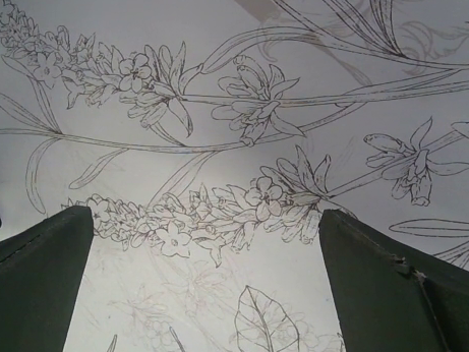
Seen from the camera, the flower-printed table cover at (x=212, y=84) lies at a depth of 21.1 cm.
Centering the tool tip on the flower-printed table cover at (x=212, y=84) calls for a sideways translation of 0.6 cm right.
